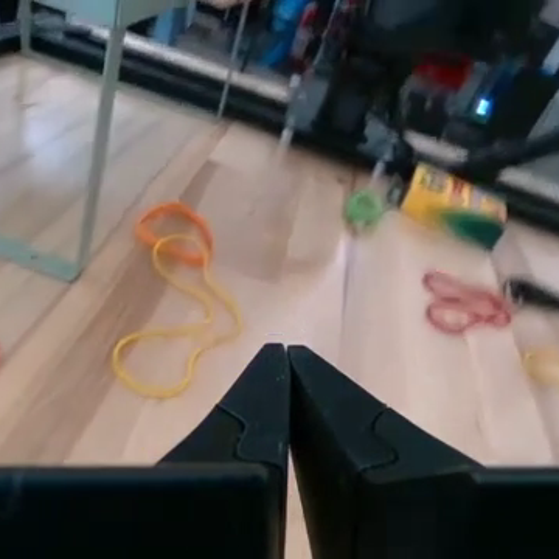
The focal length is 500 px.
- I'd like to know the width of the yellow-and-green crayon box located at (446, 204). I need it in centimeters.
- 9 centimeters
- I'd like the distance from the camera to the yellow-and-green crayon box located at (446, 204). I need it in centimeters.
- 48 centimeters
